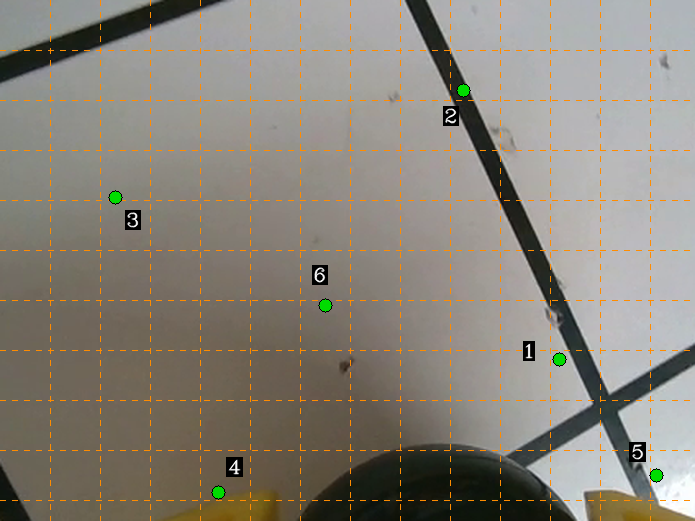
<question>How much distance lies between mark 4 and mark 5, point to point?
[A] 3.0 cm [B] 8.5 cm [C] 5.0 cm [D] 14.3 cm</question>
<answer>B</answer>
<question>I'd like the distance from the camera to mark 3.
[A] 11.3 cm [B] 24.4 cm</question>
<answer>A</answer>
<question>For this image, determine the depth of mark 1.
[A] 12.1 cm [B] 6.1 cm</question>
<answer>A</answer>
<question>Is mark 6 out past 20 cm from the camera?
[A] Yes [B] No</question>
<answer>B</answer>
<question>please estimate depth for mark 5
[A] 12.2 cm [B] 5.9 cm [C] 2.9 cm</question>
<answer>A</answer>
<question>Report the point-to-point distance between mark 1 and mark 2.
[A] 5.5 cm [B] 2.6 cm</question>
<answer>A</answer>
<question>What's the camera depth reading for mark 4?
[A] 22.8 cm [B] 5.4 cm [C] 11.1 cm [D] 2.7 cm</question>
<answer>C</answer>
